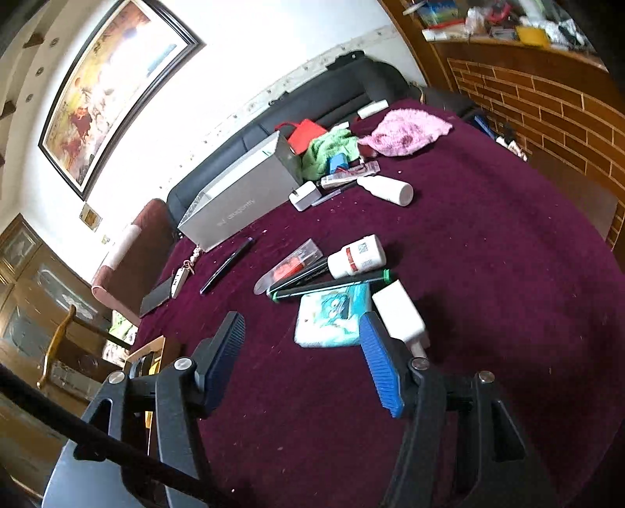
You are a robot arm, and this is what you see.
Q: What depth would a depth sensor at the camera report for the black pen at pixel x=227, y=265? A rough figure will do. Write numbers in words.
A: four hundred twenty-eight millimetres
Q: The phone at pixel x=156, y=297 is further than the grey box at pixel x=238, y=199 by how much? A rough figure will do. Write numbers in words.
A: one hundred eleven millimetres
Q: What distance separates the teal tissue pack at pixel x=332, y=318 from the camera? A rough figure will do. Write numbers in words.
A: two hundred sixteen millimetres
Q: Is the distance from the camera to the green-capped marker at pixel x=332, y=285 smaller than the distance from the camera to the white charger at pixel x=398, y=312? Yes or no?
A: no
